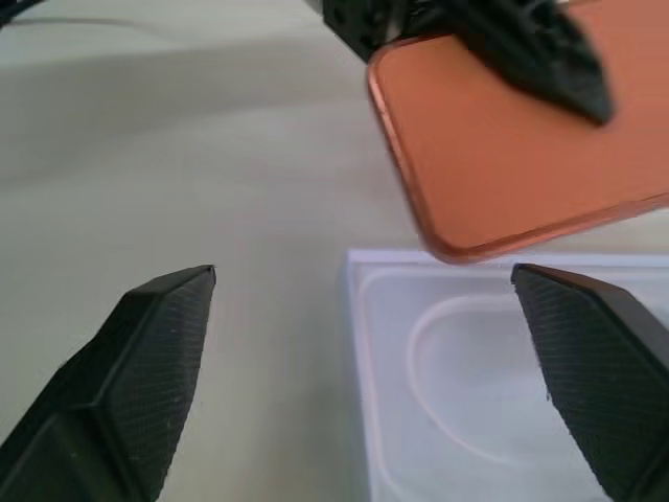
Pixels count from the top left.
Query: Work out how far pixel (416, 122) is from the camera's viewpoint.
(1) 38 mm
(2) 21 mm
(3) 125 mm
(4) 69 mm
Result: (3)
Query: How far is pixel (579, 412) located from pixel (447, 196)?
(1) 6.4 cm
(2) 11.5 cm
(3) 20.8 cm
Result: (1)
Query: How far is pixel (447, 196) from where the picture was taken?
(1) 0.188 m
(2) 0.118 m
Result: (2)
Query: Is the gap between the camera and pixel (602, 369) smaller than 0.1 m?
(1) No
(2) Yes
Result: (2)
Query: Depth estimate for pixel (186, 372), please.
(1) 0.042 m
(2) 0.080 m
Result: (2)
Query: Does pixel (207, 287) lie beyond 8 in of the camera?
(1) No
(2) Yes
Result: (1)
